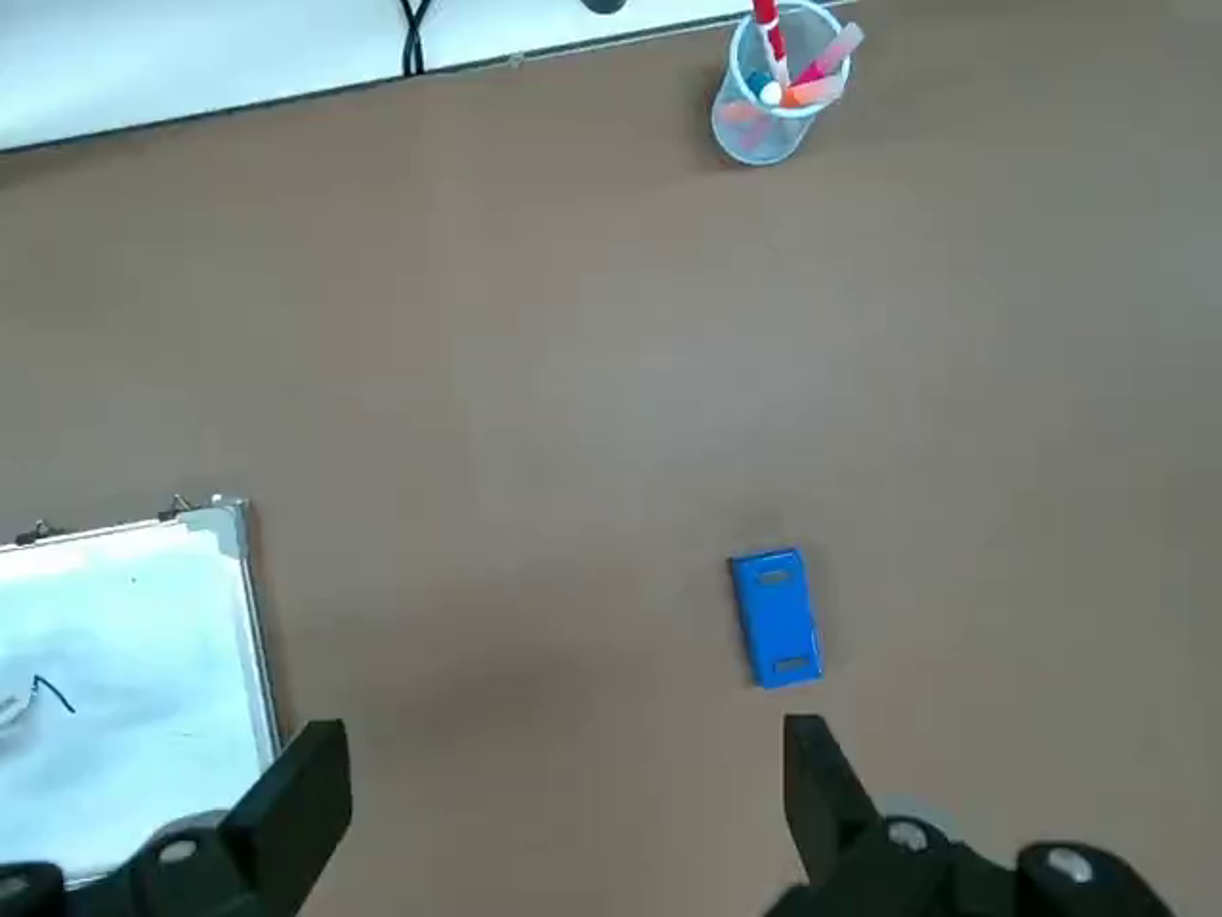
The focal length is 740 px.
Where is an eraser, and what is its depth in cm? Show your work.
Position in the image: (774, 614)
Opposite edges: (764, 550), (790, 687)
Size in the image = √((790 - 764)² + (687 - 550)²) = 139 px
Physical size ≈ 11.6 cm
Depth = focal length × physical size / size in the image = 740 × 11.6 / 139 = 61.8 cm
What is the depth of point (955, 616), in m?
0.635
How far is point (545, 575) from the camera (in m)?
0.630
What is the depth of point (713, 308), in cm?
63.2
